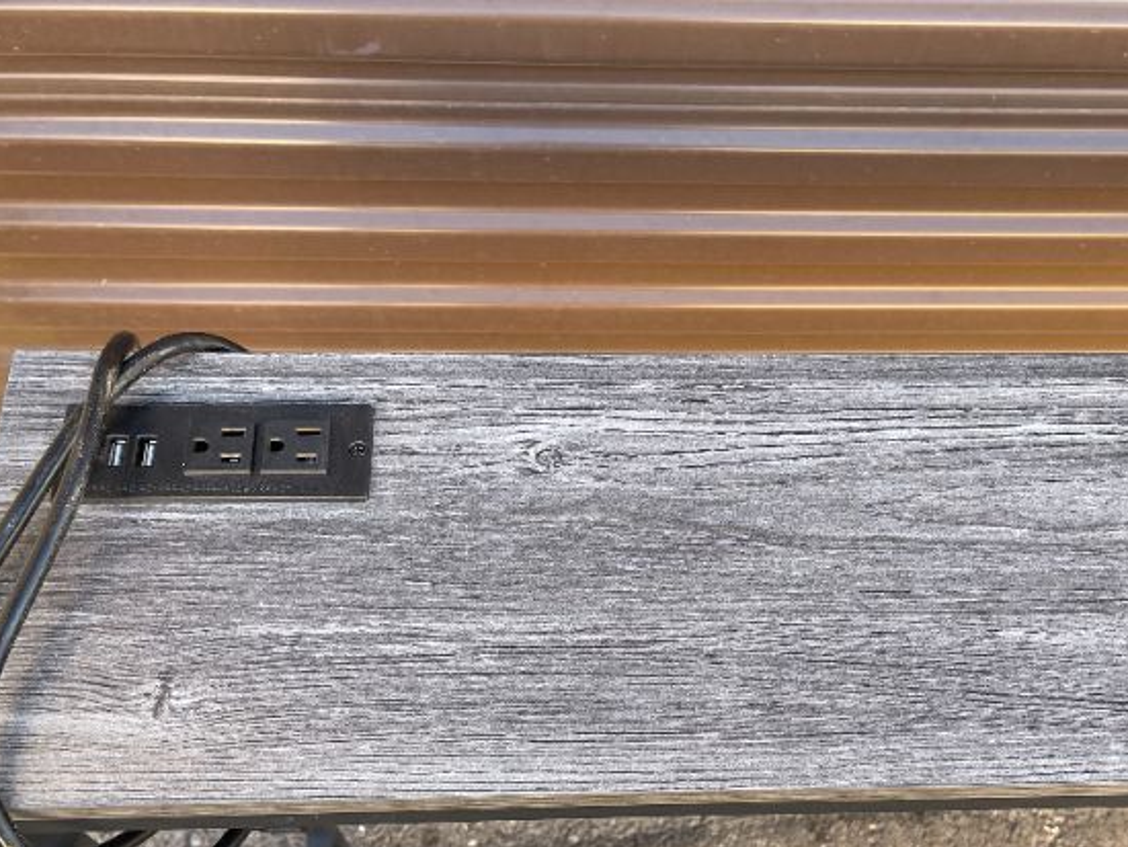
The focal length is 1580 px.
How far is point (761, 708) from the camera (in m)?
0.833
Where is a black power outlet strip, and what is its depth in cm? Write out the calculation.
Position in the image: (234, 452)
Endpoints: (97, 458), (372, 448)
Span in pixels = sqrt((372 - 97)**2 + (458 - 448)**2) = 275 px
Real span ~ 15.7 cm
Depth = focal length * real span / span in pixels = 1580 * 15.7 / 275 = 90.2 cm
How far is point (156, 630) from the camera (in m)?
0.846
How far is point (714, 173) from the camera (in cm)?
115.5
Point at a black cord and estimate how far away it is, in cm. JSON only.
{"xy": [1, 640], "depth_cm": 79.6}
